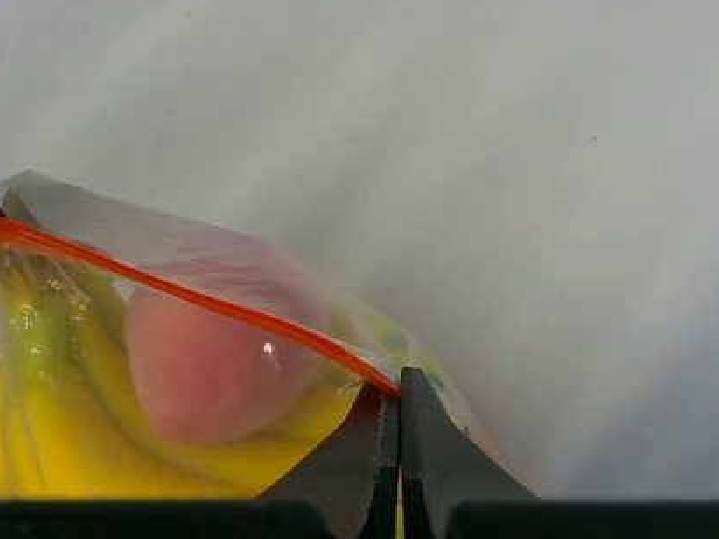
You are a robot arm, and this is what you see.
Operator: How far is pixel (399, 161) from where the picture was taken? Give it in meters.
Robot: 0.456 m
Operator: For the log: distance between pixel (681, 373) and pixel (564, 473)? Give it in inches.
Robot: 3.2 in
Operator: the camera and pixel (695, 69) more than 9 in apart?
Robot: yes
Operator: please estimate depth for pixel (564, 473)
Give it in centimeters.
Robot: 33.3 cm
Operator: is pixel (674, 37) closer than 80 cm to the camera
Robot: yes
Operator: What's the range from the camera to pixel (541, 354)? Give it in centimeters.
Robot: 36.6 cm
